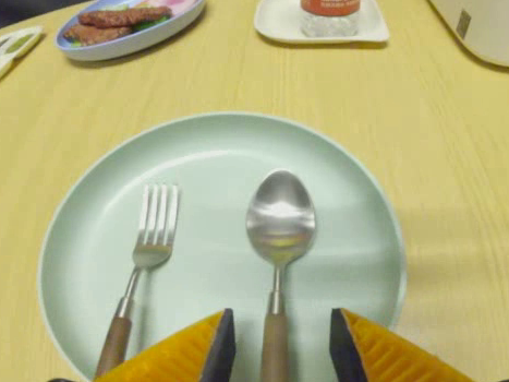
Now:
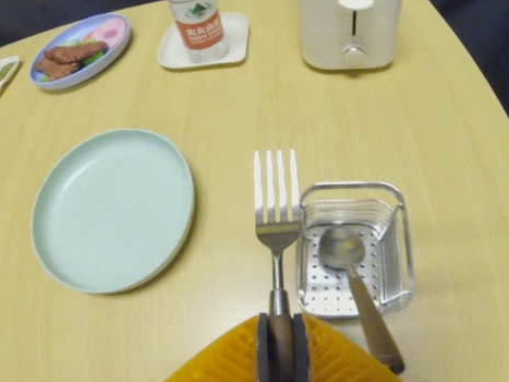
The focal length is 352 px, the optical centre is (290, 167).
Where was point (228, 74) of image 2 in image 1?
[368, 57]
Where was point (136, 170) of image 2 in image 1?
[253, 189]
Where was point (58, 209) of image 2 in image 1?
[89, 250]
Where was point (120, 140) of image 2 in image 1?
[218, 133]
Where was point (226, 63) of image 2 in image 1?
[363, 42]
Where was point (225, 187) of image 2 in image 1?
[425, 224]
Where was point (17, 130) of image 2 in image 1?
[27, 114]
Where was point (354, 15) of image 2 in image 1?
out of view
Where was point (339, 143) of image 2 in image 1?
out of view
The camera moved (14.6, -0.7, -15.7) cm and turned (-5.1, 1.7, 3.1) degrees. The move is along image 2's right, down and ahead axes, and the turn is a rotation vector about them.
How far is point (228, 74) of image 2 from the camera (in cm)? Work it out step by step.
Same point in image 1: (368, 57)
Lens distortion: too large to triangulate
Depth ≈ 46.3 cm
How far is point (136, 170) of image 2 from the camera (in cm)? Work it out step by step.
Same point in image 1: (253, 189)
Lens distortion: too large to triangulate
Depth ≈ 37.3 cm
